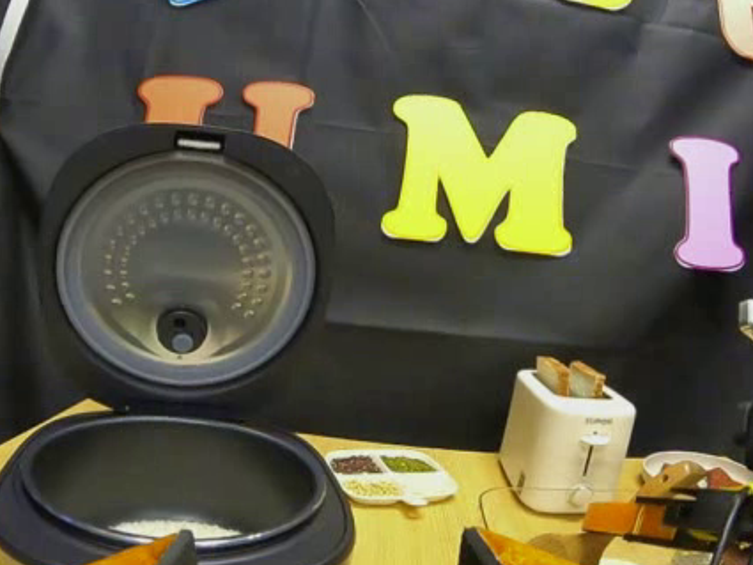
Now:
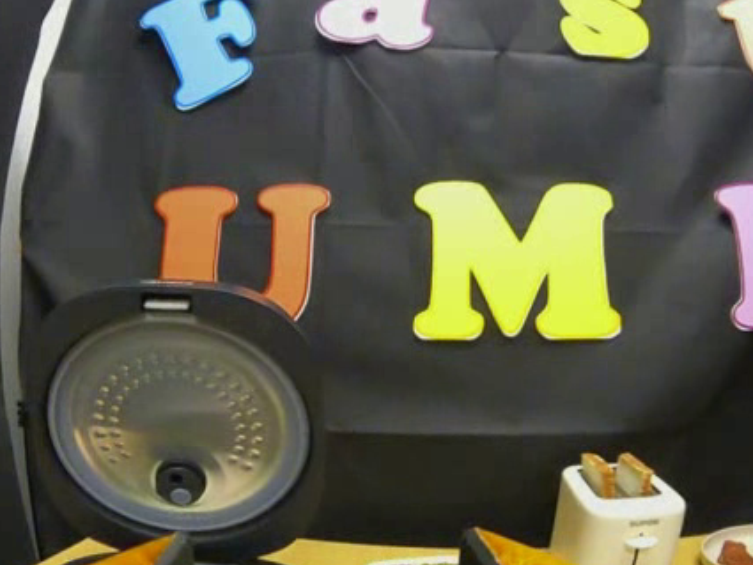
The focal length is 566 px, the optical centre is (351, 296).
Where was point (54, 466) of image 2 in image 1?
[52, 316]
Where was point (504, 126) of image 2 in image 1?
[485, 53]
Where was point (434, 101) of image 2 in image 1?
[423, 22]
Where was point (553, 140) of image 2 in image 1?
[530, 72]
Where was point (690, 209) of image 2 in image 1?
[647, 152]
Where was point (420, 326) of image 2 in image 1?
[387, 224]
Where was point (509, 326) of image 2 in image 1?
[469, 233]
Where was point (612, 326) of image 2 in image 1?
[563, 246]
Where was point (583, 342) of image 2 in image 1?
[536, 257]
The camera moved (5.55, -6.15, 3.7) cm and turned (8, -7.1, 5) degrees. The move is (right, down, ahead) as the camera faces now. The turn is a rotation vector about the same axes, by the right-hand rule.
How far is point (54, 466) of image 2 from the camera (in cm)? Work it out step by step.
Same point in image 1: (52, 316)
Lens distortion: too large to triangulate
Depth ≈ 36.4 cm
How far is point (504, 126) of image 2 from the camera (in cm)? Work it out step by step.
Same point in image 1: (485, 53)
Lens distortion: too large to triangulate
Depth ≈ 88.1 cm
